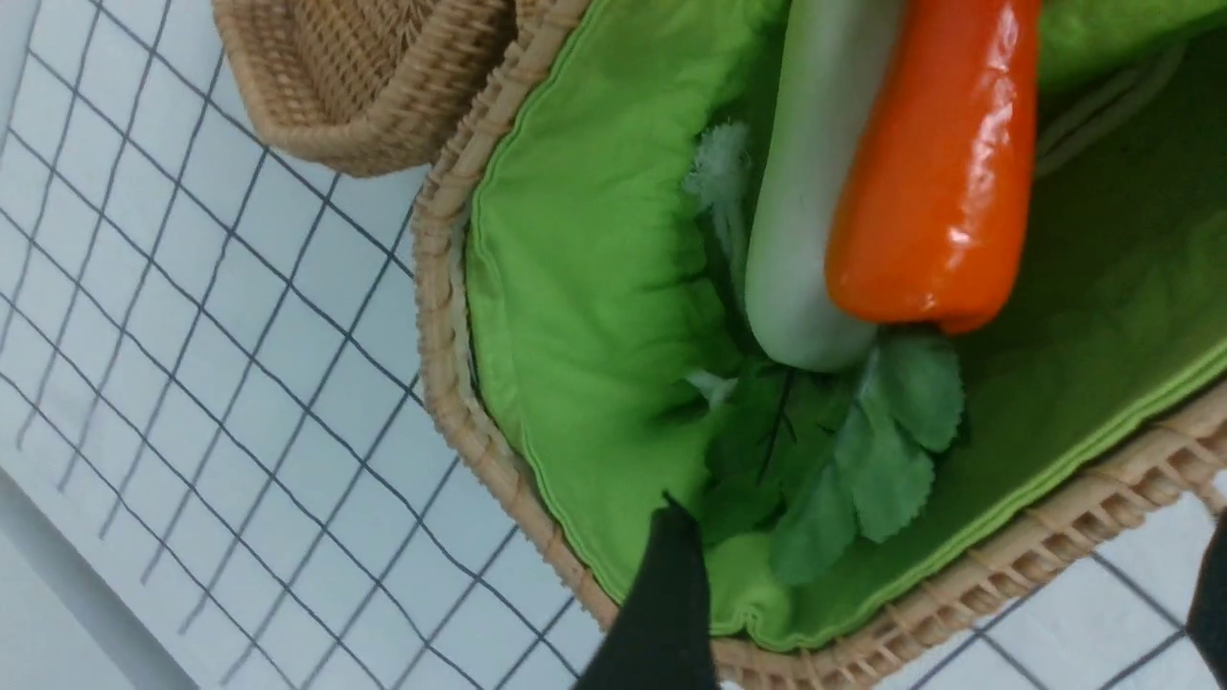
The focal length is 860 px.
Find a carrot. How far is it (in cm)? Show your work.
Position in the image: (931, 212)
Edge pixels: (859, 146), (1031, 172)
Apparent size = √((1031 - 859)² + (172 - 146)²) = 174 px
Physical size ≈ 3.8 cm
Depth = focal length × physical size / apparent size = 860 × 3.8 / 174 = 18.8 cm
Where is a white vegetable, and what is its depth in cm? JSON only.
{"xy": [841, 30], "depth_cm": 21.0}
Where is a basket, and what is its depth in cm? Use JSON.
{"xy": [1169, 463], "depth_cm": 15.9}
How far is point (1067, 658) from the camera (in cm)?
29.2
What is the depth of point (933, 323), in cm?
20.5
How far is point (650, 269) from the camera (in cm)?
26.8
